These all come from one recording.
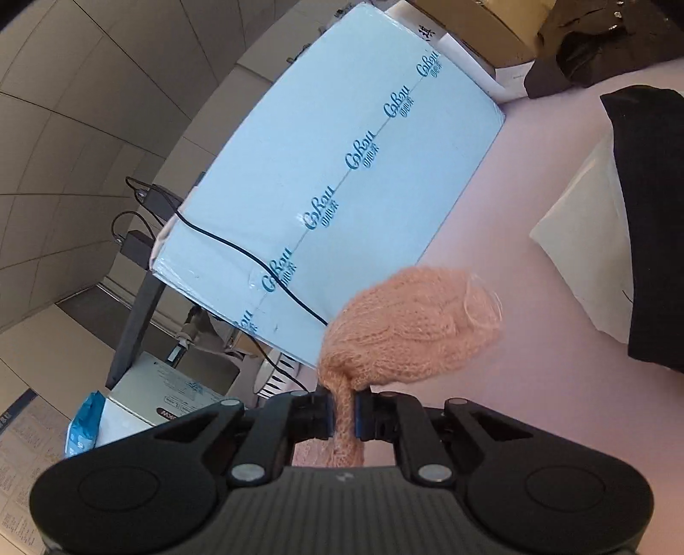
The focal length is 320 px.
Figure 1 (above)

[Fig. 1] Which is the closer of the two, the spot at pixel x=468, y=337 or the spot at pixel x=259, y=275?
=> The spot at pixel x=468, y=337
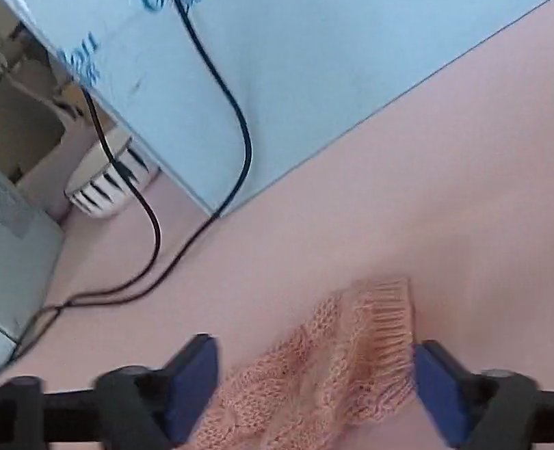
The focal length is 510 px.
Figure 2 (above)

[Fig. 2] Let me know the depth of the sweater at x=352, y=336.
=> Approximately 19.6 centimetres
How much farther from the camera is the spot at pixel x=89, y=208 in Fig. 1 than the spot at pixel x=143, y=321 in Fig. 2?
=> 197.6 centimetres
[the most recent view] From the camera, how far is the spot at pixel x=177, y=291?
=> Approximately 32.3 centimetres
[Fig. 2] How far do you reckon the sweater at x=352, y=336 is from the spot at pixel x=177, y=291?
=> Approximately 15.8 centimetres
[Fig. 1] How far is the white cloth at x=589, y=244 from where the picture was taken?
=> Approximately 15.4 centimetres
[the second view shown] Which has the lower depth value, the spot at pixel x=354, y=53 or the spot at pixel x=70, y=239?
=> The spot at pixel x=354, y=53
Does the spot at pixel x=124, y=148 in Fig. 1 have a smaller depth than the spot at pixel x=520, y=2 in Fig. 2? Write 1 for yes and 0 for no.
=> 0
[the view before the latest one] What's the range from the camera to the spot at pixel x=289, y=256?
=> Approximately 36.5 centimetres
